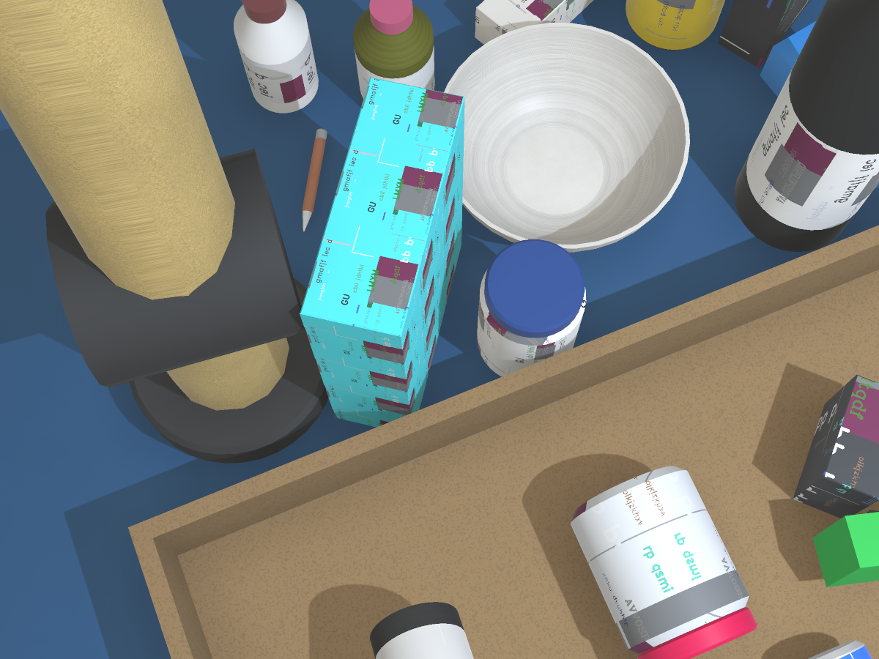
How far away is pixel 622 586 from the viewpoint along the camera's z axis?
0.74 meters

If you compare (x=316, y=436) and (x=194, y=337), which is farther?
(x=316, y=436)

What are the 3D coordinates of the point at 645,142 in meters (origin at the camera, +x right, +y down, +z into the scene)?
(0.155, -0.141, 0.900)

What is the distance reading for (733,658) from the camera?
2.608ft

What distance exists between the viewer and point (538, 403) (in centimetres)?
84.1

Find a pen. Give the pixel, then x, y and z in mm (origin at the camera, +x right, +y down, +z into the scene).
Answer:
[313,176], at (-95, -117, 909)

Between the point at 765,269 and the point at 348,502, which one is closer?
the point at 348,502

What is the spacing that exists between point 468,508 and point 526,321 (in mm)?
151

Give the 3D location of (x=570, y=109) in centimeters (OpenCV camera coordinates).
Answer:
(10.2, -17.0, 92.6)

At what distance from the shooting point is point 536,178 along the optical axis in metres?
0.91

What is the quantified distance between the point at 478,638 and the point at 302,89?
42.8 centimetres

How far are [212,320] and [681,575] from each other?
0.32 m

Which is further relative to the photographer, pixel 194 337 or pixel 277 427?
pixel 277 427

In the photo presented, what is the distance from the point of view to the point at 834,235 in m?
0.88

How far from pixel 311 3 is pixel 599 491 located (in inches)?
17.92

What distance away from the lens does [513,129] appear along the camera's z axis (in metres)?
0.92

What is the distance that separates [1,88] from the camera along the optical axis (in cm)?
49.4

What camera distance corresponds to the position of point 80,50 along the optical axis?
473 mm
